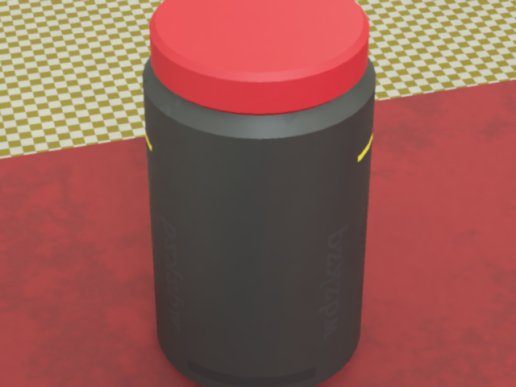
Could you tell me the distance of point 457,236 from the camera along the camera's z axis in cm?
54.7

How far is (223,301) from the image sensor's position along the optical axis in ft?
1.447

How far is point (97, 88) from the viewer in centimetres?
231.4

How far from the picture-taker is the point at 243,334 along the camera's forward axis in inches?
17.62

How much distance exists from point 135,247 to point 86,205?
36 mm

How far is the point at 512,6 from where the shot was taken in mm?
2554

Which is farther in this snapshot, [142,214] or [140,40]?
[140,40]

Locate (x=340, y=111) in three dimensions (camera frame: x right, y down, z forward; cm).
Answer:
(2.5, -2.5, 40.9)

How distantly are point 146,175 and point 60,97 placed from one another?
1738 mm

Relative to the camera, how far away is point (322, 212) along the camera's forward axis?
0.424 metres

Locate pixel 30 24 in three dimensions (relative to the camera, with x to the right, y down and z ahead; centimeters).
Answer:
(-42.4, -31.5, 249.6)

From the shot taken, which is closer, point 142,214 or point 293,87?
point 293,87

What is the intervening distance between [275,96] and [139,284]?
151 millimetres

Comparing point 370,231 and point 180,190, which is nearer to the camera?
point 180,190

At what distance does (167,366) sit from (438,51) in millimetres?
1991

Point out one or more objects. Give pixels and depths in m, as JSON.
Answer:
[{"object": "jar", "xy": [259, 186], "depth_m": 0.411}]

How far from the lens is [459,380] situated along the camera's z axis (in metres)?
0.480

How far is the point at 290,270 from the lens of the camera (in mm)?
433
